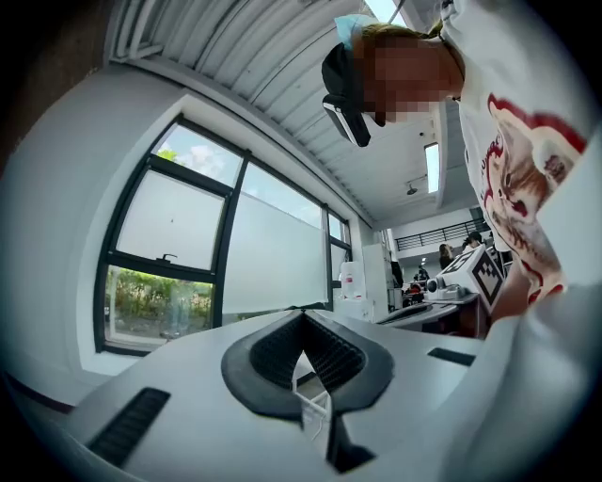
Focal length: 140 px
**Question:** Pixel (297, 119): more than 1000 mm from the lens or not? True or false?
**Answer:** True.

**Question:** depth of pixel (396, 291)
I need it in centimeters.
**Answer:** Somewhere near 266.3 cm.

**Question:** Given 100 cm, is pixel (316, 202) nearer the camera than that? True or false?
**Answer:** False.

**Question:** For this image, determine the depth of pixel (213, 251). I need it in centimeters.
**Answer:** Roughly 115.3 cm.

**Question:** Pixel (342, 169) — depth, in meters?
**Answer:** About 2.415 m.

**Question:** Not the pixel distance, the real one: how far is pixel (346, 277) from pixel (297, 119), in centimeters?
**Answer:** approx 221.3 cm

